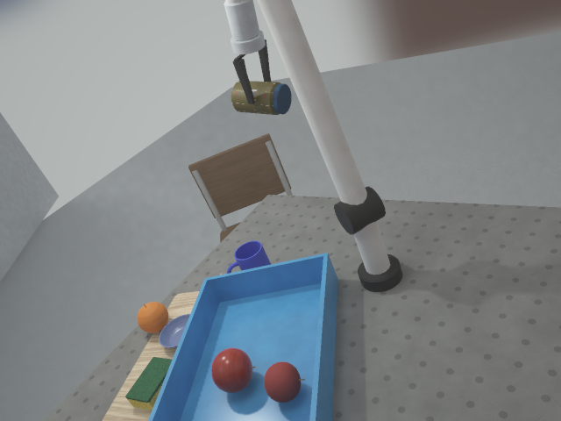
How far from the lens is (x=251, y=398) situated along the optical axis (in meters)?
0.837

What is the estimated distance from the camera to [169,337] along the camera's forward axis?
106.0 cm

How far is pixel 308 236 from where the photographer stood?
3.992 feet

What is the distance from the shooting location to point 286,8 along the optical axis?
74.6cm

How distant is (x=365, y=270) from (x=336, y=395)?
275 millimetres

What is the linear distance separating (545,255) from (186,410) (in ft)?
2.413

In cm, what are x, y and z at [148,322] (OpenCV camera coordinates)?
(-30.3, 25.7, 106.6)

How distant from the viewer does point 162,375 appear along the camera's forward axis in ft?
3.027

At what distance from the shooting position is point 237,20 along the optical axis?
991mm

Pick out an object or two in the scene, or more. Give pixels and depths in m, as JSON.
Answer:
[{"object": "sponge", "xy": [149, 384], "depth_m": 0.915}, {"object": "jar", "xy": [263, 98], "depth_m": 1.092}, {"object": "bowl", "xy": [173, 331], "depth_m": 1.071}]

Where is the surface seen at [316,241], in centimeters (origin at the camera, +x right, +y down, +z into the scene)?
(9.3, 7.9, 118.3)

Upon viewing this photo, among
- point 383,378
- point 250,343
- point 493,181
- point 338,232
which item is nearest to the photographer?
point 383,378

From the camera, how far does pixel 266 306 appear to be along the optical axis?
1.034m

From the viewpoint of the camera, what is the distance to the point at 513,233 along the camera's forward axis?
0.954m

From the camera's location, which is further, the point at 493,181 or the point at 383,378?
the point at 493,181

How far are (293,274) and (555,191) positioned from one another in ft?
6.594

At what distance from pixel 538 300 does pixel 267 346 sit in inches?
19.75
